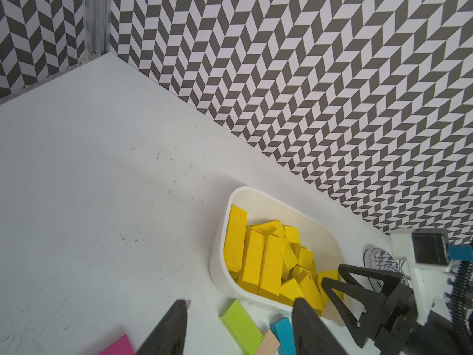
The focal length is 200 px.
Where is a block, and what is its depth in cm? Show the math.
Location: (237, 322)
Edge pixels: (232, 336), (252, 321)
Size in the image = sqrt((252 - 232)^2 + (336 - 321)^2) = 25 px
Actual size ≈ 3.4 cm
Depth = focal length * actual size / size in the image = 200 * 3.4 / 25 = 27.2 cm
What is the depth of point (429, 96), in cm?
39.2
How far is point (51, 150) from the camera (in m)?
0.275
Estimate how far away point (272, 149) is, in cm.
53.3
